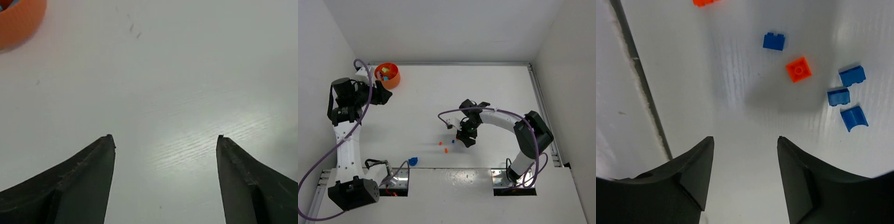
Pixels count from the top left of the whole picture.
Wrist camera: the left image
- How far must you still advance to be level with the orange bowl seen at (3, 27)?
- 0.238 m or so.
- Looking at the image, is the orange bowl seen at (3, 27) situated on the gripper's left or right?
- Confirmed: left.
